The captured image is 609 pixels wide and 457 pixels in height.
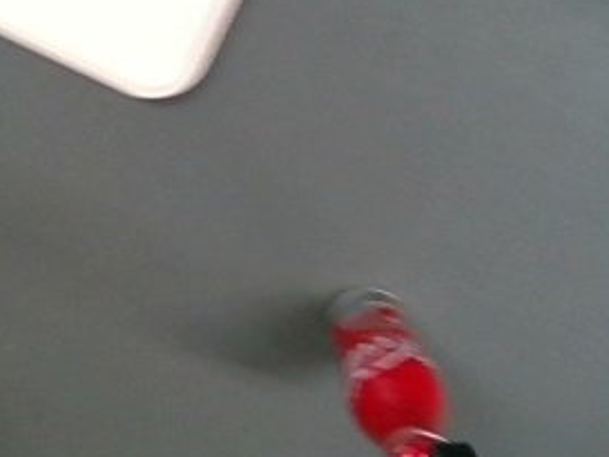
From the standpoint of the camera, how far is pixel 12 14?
0.517 metres

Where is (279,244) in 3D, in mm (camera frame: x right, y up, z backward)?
(-17, -10, -574)

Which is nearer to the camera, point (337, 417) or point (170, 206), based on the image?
point (170, 206)

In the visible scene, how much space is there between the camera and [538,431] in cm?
62.6

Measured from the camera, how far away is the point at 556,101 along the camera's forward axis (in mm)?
562

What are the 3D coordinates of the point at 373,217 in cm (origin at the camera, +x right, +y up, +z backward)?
(4.4, 0.8, -57.4)

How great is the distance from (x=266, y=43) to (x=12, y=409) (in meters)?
0.307

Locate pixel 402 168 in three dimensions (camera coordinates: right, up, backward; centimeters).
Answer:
(6.2, 4.0, -56.6)

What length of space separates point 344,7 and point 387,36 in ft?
0.107

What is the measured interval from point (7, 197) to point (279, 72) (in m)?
0.196

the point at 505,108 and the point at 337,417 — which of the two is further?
the point at 337,417

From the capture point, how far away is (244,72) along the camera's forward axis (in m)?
0.541

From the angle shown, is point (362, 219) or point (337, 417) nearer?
point (362, 219)

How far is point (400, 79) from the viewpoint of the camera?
0.550 m

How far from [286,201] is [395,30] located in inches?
5.12

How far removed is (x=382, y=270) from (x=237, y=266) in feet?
0.317

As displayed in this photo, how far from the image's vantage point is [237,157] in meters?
0.556

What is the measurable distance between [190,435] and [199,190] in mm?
176

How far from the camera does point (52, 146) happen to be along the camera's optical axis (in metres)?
0.544

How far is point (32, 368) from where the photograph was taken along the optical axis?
1.919 ft

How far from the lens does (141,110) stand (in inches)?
21.34
